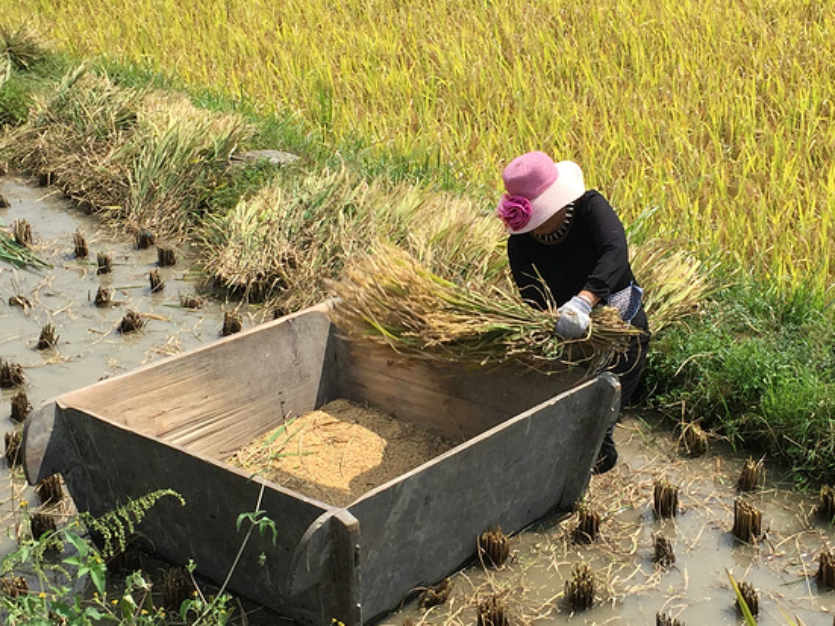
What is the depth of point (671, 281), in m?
4.137
